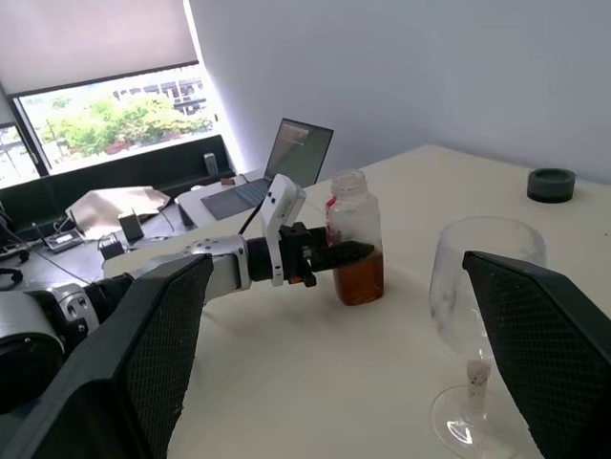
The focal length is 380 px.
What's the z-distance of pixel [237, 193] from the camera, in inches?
About 43.6 inches from the camera.
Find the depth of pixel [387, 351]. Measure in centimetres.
Maybe 38.3 centimetres.
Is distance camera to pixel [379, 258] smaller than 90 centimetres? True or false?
true
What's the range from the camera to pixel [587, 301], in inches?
Roughly 2.7 inches.
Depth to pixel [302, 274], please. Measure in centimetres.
It's about 42.3 centimetres away.
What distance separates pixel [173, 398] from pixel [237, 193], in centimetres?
That's roughly 105.9 centimetres.
